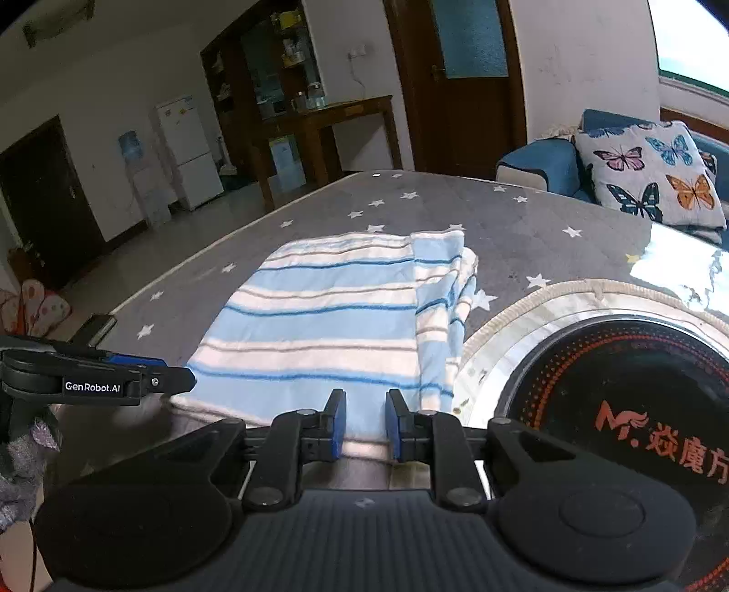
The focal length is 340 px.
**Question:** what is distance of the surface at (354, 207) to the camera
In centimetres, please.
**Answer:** about 49.5 cm

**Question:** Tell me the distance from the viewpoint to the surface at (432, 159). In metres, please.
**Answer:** about 2.280 m

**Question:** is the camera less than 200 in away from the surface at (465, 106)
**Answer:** yes

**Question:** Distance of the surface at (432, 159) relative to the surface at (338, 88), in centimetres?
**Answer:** about 96.9 cm

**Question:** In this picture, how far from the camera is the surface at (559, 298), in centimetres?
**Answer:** about 25.3 cm

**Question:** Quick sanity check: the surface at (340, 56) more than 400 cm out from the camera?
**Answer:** no

